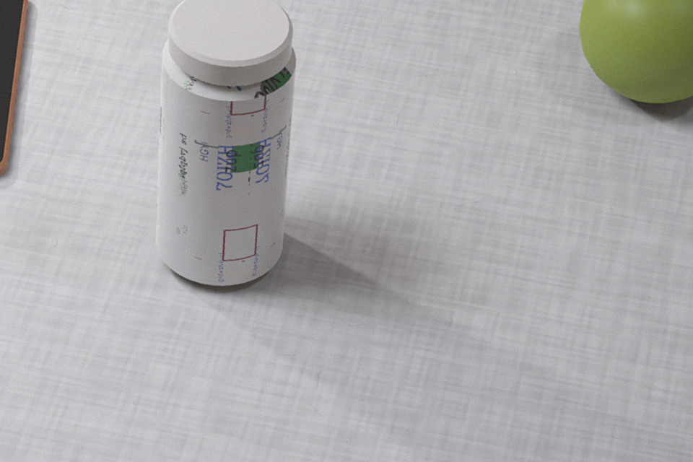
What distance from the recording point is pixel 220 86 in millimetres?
1275

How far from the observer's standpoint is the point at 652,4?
143.6 centimetres

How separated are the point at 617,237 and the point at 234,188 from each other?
21.2cm

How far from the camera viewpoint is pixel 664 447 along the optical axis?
1.30 metres

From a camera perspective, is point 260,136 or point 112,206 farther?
point 112,206

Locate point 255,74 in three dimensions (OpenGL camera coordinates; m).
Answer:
(-0.041, 0.071, -1.271)

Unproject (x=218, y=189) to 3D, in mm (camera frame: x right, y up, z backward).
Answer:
(-60, 19, -1311)

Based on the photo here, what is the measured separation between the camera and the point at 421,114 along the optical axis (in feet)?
4.81

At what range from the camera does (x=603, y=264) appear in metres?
1.39

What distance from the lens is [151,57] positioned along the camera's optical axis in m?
1.49

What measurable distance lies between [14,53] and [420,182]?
0.737 feet

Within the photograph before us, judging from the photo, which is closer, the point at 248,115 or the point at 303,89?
the point at 248,115

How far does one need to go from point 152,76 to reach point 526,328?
0.26 meters

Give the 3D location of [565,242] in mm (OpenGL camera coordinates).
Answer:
(109, -6, -1402)

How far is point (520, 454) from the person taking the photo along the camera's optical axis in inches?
50.88

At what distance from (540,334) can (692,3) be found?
8.09 inches

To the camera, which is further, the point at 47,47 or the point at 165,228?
the point at 47,47

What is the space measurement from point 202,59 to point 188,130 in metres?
0.04

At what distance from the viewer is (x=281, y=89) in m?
1.29

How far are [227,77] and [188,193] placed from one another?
74 mm

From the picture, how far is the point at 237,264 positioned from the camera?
1.34 metres
